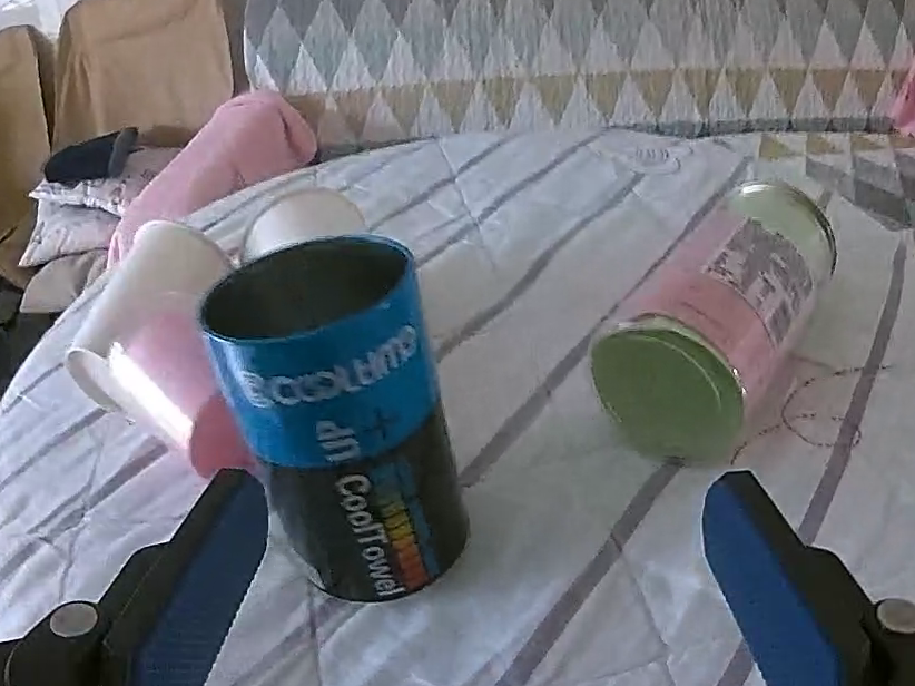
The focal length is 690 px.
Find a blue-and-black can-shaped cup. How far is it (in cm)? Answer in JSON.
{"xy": [317, 331], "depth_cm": 16.2}
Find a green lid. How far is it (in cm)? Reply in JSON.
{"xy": [676, 402], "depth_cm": 23.7}
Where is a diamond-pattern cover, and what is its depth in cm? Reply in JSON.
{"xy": [689, 35], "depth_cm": 129.8}
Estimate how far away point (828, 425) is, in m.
0.249
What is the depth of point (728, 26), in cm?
128.8
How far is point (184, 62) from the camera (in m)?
1.391
